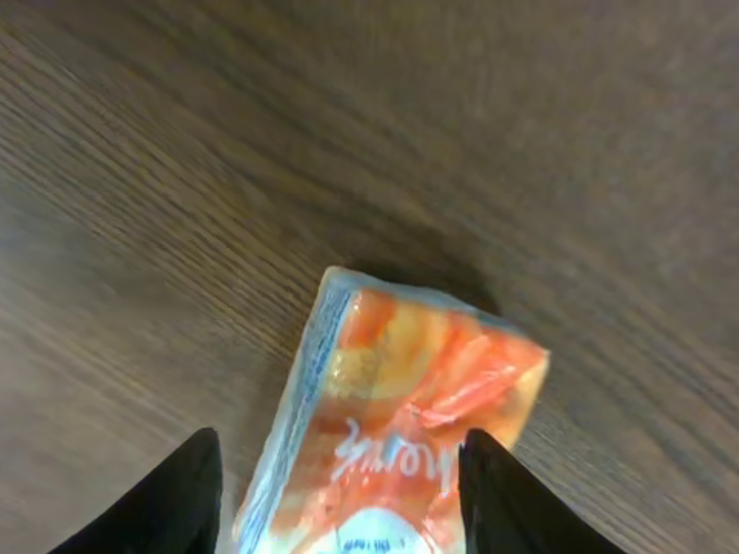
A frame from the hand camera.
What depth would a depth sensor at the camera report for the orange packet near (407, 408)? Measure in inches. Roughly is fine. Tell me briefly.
About 4 inches from the camera.
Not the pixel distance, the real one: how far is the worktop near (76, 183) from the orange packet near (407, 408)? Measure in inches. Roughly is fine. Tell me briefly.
About 3 inches apart.
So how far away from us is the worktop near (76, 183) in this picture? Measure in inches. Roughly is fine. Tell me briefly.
The camera is 4 inches from the worktop near (76, 183).
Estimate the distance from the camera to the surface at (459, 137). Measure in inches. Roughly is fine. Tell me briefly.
It's about 5 inches away.
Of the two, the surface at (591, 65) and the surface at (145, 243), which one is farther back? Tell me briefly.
It's the surface at (591, 65).
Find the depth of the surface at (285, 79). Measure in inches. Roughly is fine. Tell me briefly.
Around 4 inches.
